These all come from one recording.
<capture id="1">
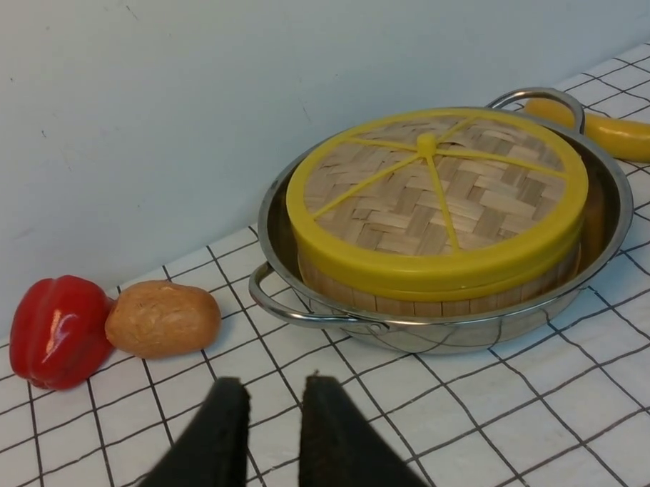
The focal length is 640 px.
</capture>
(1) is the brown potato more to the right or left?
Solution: left
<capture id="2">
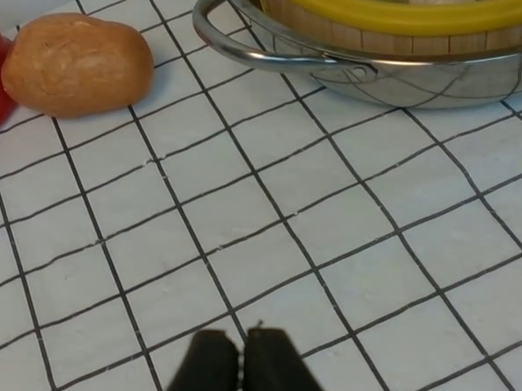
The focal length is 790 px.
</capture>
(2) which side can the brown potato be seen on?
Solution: left
